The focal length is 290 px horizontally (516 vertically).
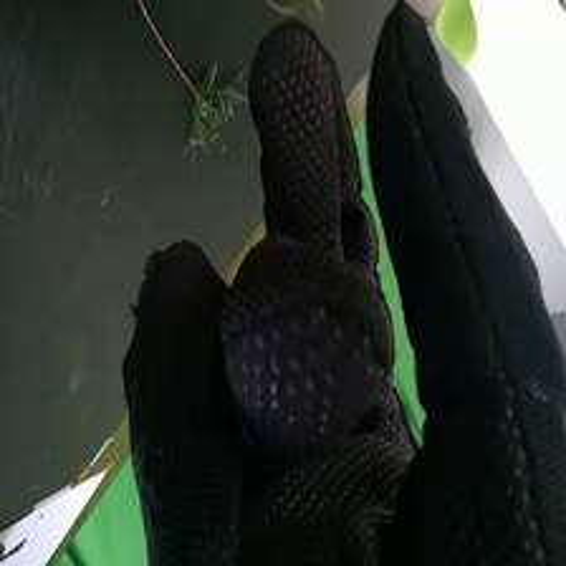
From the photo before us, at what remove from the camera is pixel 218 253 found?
0.912 ft

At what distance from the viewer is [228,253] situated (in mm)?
297

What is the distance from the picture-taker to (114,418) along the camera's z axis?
0.276m

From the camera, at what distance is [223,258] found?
292 millimetres

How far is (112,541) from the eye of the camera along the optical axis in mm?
1147

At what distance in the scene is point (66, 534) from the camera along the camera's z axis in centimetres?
34.9

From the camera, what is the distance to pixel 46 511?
0.263 m

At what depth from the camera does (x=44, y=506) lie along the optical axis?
0.252m

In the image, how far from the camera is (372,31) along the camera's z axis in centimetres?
28.5
